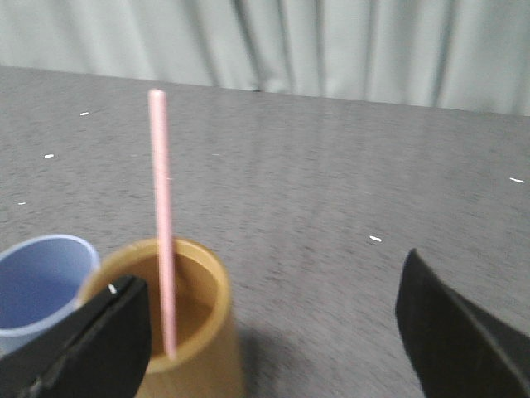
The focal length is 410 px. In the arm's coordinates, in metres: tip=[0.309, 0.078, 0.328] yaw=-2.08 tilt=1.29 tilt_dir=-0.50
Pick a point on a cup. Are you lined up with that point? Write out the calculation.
Cup: at (204, 371)
Where the gripper would land, going straight down: below the image
Offset right in the image: about -0.040 m
Offset up in the image: about 0.041 m
Image right, in the arm's axes = (cos(yaw), sin(yaw)) = (cos(-2.08), sin(-2.08)) = (-0.487, -0.873)
Image up, in the arm's axes = (-sin(yaw), cos(yaw)) = (0.873, -0.487)
Move = offset right * image right + offset up * image up = -0.040 * (-0.487, -0.873) + 0.041 * (0.873, -0.487) = (0.055, 0.015) m
New position = tip + move = (0.309, 0.078) + (0.055, 0.015) = (0.364, 0.093) m
Length of the move = sqrt(0.055^2 + 0.015^2) = 0.057 m
Lined up (within 0.02 m)? 0.057 >= 0.02, so no
